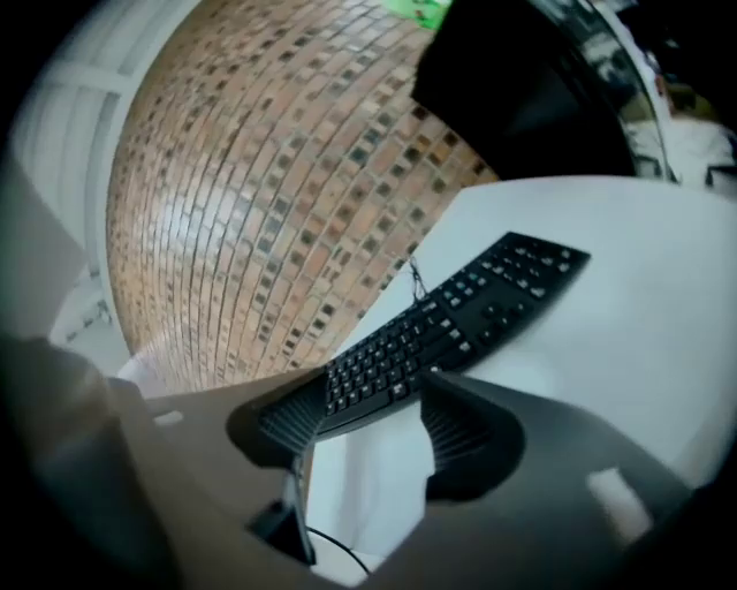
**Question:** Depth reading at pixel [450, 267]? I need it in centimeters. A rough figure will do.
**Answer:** approximately 33 centimeters

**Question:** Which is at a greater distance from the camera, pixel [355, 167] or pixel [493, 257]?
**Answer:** pixel [355, 167]

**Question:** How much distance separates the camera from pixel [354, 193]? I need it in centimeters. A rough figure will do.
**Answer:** approximately 46 centimeters

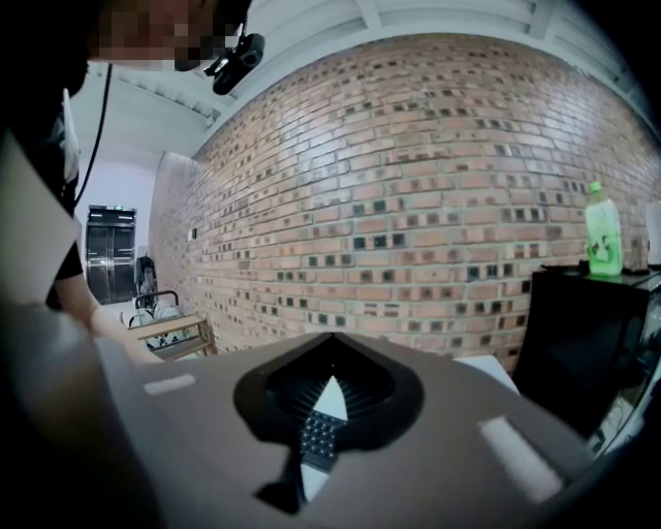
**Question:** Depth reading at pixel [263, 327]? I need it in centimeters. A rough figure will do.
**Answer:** approximately 78 centimeters

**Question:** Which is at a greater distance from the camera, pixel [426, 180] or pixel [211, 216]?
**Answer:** pixel [211, 216]

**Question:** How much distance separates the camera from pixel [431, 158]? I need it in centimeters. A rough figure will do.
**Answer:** approximately 44 centimeters

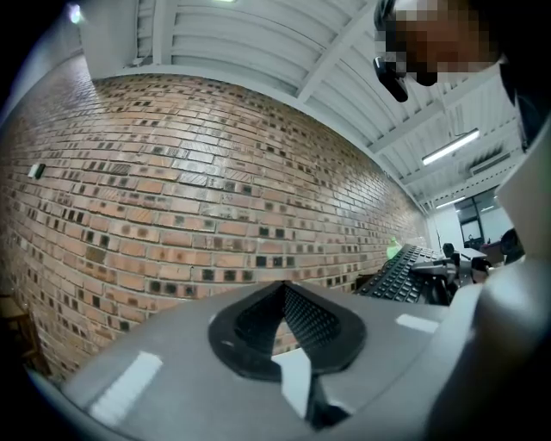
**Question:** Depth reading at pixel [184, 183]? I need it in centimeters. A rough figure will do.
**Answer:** approximately 45 centimeters

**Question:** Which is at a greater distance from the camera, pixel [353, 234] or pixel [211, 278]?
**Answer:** pixel [353, 234]

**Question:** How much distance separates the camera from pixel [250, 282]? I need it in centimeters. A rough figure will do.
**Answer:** approximately 46 centimeters

